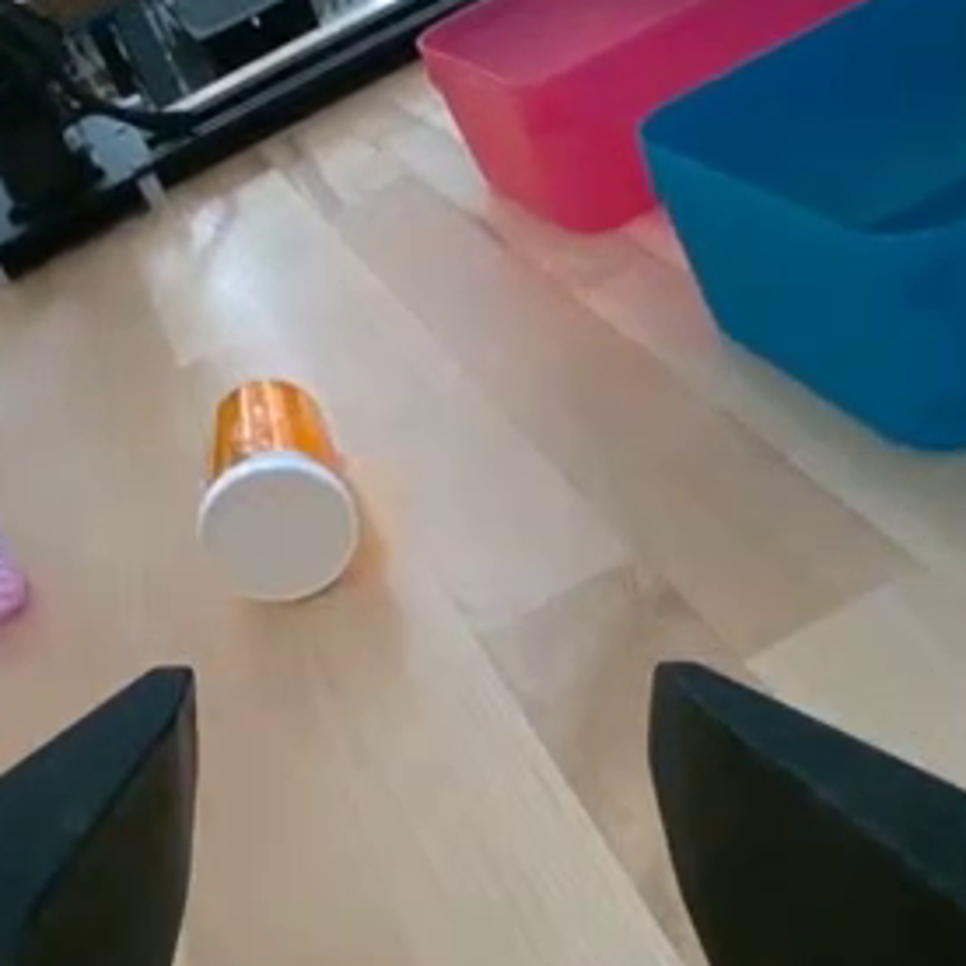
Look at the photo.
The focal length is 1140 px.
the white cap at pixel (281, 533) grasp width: 4.3 centimeters
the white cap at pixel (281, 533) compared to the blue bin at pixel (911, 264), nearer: the blue bin
